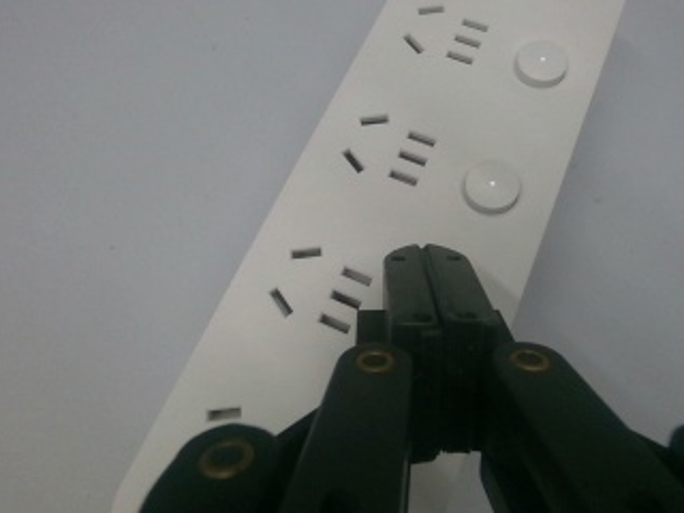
Distance between point column 133, row 236 and point column 319, row 131 please
Measure in m. No need to be exact. Digits only.
Answer: 0.08
Based on this photo, what's the distance between point column 131, row 437 and point column 296, row 355 (m)? No need to be exact. Digits only.
Answer: 0.06
How far is point column 319, row 131 from me, looking through this camera (m)? No need to be exact. Digits only.
Answer: 0.13
What is the depth value of point column 60, row 392 (m)? No need to be exact. Digits only.
Answer: 0.14
Between point column 133, row 236 and point column 537, row 154, which is nearer the lens?
Answer: point column 537, row 154
Based on this photo, what's the distance between point column 323, row 131 and point column 537, row 154 (m)? No need to be exact. Digits only.
Answer: 0.06
Let me know the depth of point column 323, row 131. Measure in m. No need to be exact. Digits only.
Answer: 0.13
How far away does point column 131, row 437 sit from the point where this was shot (m)? No need to be exact. Digits only.
Answer: 0.14
